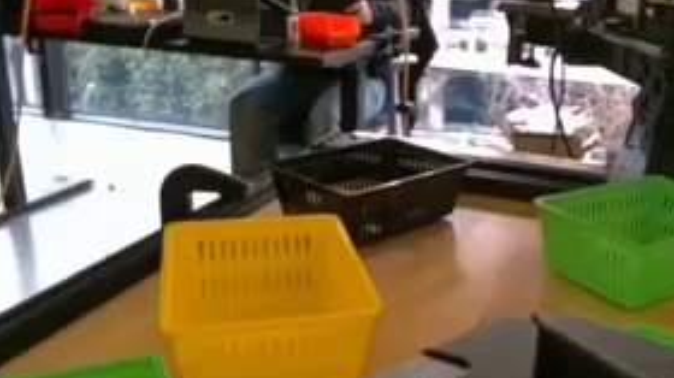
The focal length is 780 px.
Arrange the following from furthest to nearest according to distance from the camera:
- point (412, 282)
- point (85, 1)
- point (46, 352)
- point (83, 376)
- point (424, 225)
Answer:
1. point (85, 1)
2. point (424, 225)
3. point (412, 282)
4. point (46, 352)
5. point (83, 376)

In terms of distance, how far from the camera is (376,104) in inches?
87.25

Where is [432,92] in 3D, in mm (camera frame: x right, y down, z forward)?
(348, -344, 2790)

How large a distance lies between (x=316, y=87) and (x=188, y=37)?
32.4cm

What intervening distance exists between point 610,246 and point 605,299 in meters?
0.048

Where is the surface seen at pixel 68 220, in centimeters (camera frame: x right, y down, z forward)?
(-84.2, 10.3, 265.0)

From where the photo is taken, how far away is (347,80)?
79.43 inches

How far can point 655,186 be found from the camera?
66.1cm

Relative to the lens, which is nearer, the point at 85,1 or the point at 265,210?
the point at 265,210

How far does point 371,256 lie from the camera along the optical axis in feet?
2.173

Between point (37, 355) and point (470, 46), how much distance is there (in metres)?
2.369

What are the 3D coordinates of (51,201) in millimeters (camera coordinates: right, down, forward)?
(-916, 43, 2723)

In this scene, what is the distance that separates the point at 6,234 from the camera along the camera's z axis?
8.460ft

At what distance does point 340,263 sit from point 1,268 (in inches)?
81.67

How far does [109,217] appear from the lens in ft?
8.774

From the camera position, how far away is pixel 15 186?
2.650 m

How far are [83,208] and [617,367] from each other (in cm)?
280.5

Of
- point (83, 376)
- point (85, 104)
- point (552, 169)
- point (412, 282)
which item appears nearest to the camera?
point (83, 376)

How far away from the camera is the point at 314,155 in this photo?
0.801 meters

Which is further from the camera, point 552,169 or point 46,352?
point 552,169

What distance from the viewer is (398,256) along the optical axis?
2.170 feet

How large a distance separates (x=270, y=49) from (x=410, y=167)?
1048mm

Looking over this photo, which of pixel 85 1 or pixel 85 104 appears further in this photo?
pixel 85 104
